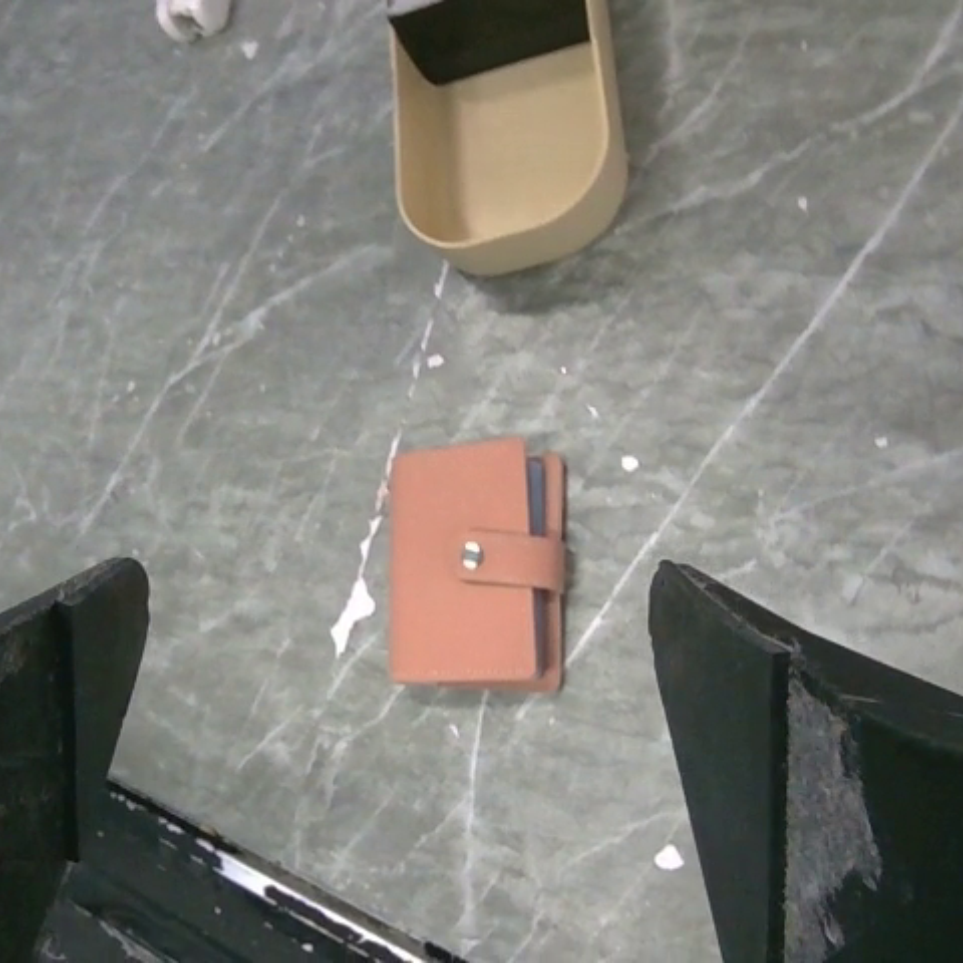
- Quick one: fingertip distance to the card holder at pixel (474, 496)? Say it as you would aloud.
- twenty-four centimetres
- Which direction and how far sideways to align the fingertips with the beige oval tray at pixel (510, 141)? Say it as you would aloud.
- right by four centimetres
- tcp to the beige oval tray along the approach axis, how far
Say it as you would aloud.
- thirty-two centimetres
